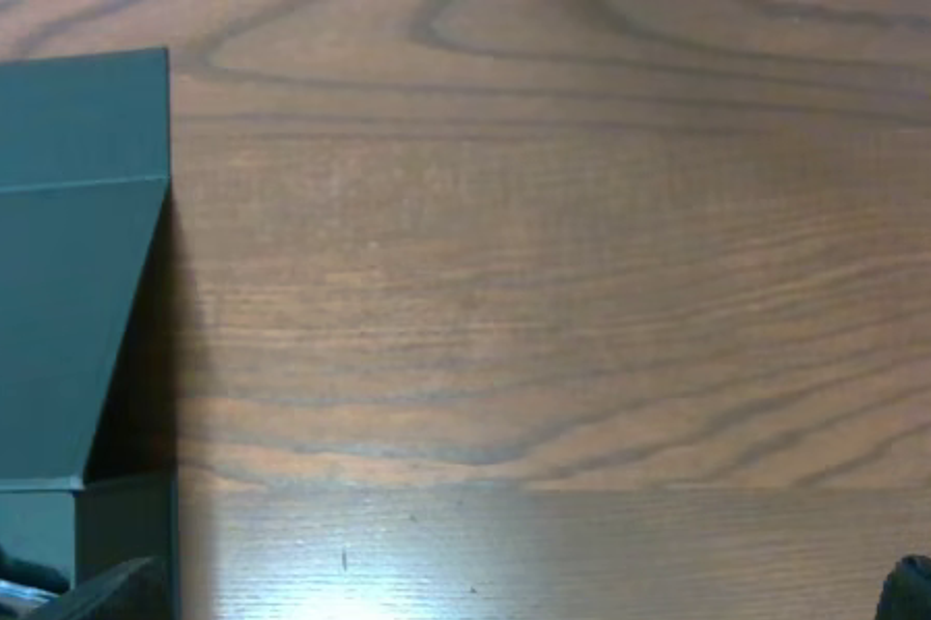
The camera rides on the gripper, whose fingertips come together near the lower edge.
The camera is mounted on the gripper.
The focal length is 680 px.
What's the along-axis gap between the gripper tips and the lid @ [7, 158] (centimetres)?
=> About 33.3cm, forward only.
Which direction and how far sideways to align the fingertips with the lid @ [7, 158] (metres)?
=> My estimate is 0.284m to the left.
